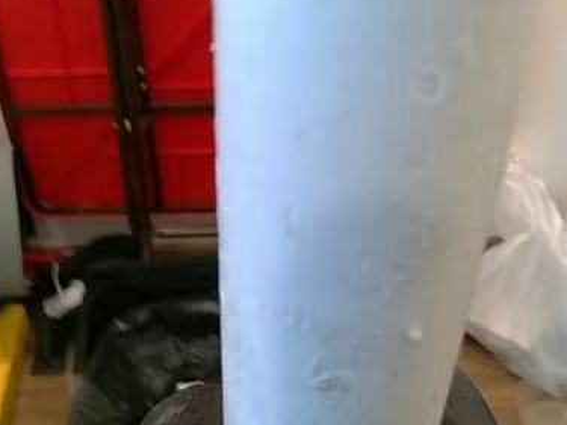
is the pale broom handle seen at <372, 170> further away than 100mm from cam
no

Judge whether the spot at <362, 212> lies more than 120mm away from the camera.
no

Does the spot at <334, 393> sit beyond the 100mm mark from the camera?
no

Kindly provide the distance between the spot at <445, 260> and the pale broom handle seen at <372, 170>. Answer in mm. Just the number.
15

